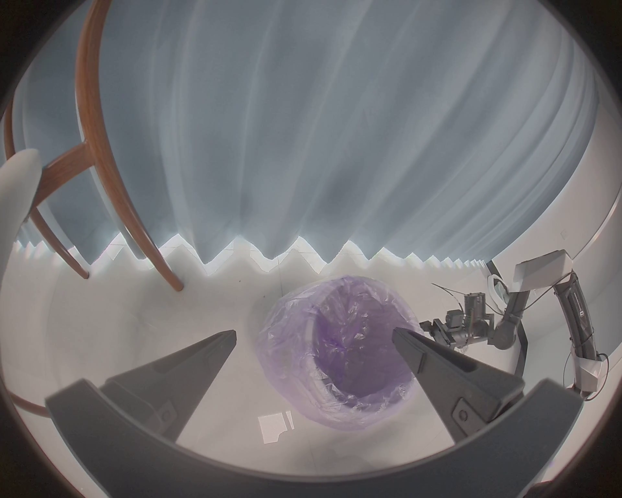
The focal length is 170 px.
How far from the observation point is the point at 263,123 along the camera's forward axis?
0.251 metres

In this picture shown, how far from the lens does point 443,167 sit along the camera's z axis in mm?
354

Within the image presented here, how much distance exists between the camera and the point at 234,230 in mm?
461

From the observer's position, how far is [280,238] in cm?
43.4

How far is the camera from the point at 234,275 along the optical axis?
1.510ft

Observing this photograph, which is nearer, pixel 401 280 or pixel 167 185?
pixel 167 185

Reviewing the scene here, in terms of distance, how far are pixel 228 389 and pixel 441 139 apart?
0.798m

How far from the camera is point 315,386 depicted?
166mm

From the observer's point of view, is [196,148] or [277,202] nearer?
[196,148]

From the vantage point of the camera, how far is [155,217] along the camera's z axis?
0.333 metres

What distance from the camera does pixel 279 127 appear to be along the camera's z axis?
24.2 cm

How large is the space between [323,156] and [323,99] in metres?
0.136

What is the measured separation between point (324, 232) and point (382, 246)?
24.6cm

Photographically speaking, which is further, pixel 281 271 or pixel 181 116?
pixel 281 271

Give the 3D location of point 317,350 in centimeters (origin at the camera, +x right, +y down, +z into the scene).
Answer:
(1.0, 13.5, 20.2)

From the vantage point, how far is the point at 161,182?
0.294m

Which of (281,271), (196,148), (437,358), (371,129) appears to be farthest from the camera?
(281,271)

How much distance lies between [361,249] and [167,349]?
69.9 centimetres

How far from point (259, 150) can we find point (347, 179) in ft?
0.695

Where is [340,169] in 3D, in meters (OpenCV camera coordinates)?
(0.073, -0.192, 0.377)

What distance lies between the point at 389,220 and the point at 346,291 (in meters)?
0.375

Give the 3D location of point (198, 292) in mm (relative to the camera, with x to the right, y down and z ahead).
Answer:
(-299, 116, 394)

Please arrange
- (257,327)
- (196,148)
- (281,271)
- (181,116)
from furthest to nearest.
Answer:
(281,271) > (257,327) > (196,148) > (181,116)
